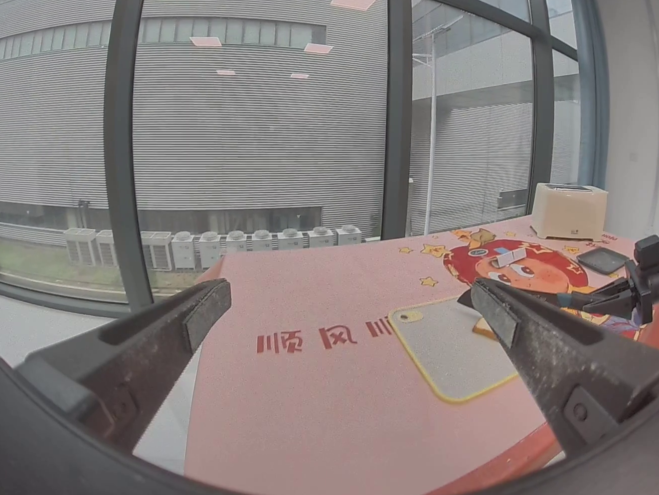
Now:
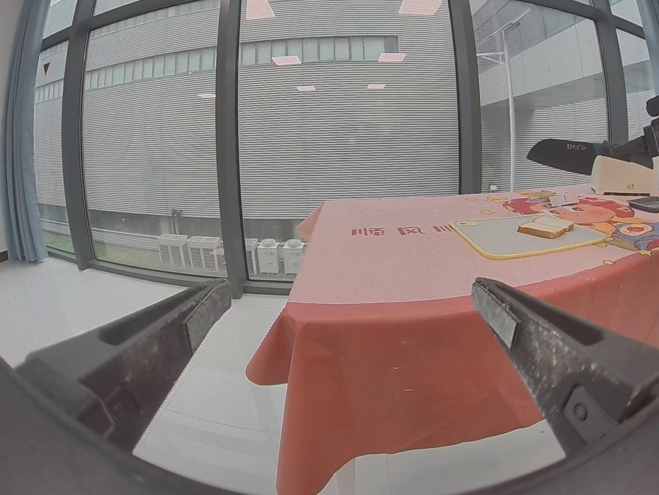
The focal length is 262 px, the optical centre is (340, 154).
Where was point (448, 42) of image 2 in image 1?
[382, 45]
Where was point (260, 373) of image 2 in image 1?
out of view
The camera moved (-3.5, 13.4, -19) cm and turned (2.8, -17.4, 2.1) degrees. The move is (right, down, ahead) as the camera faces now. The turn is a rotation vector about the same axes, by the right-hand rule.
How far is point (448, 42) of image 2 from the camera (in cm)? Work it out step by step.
Same point in image 1: (382, 45)
Lens distortion: too large to triangulate
Depth ≈ 156.6 cm
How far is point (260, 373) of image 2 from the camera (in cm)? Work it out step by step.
Same point in image 1: out of view, so can't triangulate
Depth ≈ 23.6 cm
